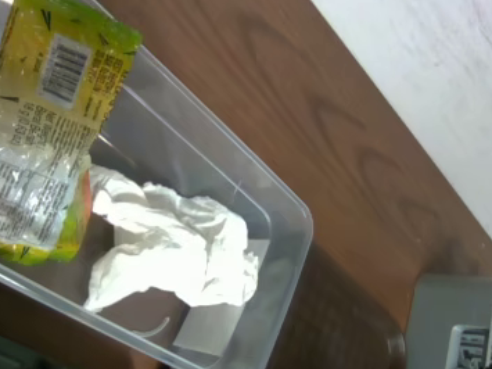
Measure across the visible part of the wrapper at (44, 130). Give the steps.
True size ≈ 12.8 cm
Edges: (2, 254), (87, 4)
Size in the image = √((87 - 2)² + (254 - 4)²) = 264 px
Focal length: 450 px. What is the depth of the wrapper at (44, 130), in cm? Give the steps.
Distance = focal length × true size / size in the image = 450 × 12.8 / 264 = 21.8 cm
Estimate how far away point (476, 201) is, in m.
0.705
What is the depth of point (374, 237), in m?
0.539
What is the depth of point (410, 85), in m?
0.547
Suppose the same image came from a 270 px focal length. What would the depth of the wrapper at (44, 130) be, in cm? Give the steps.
Distance = focal length × true size / size in the image = 270 × 12.8 / 264 = 13.1 cm
